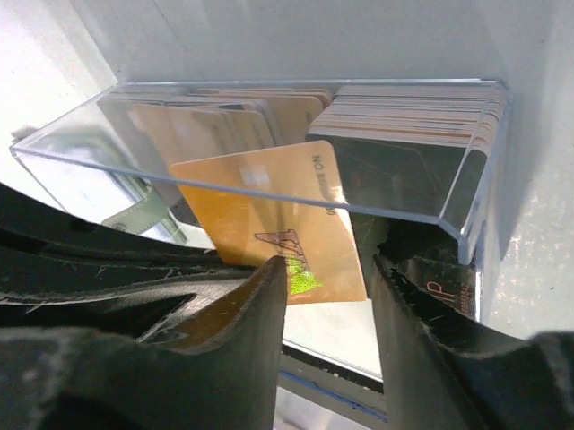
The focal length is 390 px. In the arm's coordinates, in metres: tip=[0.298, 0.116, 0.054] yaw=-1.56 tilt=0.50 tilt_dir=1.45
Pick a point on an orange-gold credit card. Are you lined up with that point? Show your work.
Orange-gold credit card: at (258, 227)
Where the gripper would land: (328, 261)
Error right in the picture ≈ -0.023 m
Error up in the picture ≈ 0.018 m
Picture right, in the arm's axes = (cos(yaw), sin(yaw)) = (cos(-1.56), sin(-1.56)) = (0.011, -1.000)
Picture up, in the arm's axes = (-sin(yaw), cos(yaw)) = (1.000, 0.011)
Move = error right * picture right + error up * picture up = -0.023 * (0.011, -1.000) + 0.018 * (1.000, 0.011) = (0.018, 0.023) m
New position = tip + move = (0.298, 0.116) + (0.018, 0.023) = (0.316, 0.139) m
Length of the move = sqrt(0.018^2 + 0.023^2) = 0.029 m
Lined up (within 0.02 m)? 0.029 >= 0.02, so no
